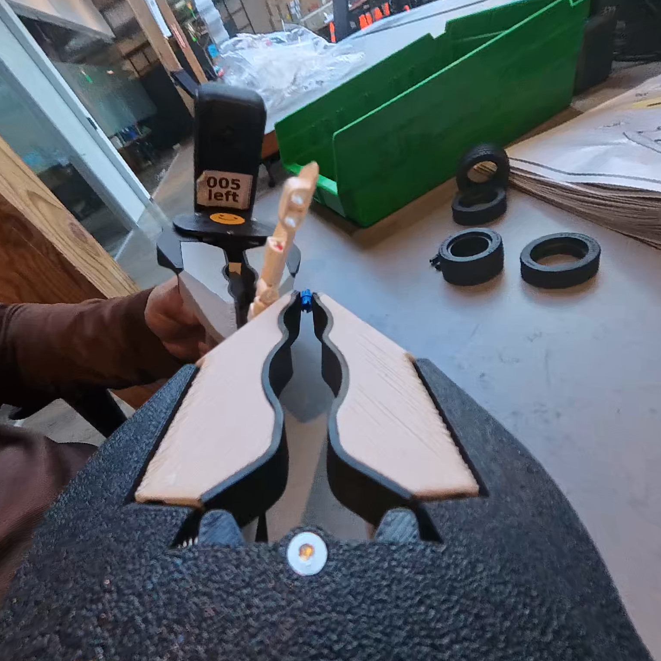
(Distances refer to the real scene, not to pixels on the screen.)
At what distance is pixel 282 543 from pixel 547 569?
0.041 meters

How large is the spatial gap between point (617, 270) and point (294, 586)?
262 millimetres

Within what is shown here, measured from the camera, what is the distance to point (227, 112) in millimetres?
215

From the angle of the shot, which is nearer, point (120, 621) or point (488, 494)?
point (120, 621)

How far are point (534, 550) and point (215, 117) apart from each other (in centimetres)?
25.4

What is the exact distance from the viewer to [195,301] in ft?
0.560

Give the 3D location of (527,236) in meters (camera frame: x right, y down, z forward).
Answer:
(0.149, -0.073, 0.278)

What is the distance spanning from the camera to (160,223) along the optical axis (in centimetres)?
367.0

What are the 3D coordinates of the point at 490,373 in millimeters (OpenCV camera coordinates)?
(91, 24, 207)

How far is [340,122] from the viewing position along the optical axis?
490mm

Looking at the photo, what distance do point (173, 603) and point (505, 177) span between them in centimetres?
36.6

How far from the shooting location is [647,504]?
0.143 m

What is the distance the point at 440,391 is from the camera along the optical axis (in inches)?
3.51

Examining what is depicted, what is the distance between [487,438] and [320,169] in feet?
1.667

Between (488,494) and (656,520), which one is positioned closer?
(488,494)

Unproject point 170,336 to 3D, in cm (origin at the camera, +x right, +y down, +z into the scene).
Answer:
(-12.6, 0.4, 26.4)

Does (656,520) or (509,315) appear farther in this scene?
(509,315)

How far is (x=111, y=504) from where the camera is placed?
0.195 feet

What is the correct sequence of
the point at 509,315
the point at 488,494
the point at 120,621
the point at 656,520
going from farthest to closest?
the point at 509,315 → the point at 656,520 → the point at 488,494 → the point at 120,621

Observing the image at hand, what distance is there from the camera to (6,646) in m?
0.043

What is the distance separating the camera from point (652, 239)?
0.744 ft

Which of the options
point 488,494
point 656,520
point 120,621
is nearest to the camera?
point 120,621

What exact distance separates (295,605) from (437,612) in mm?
19
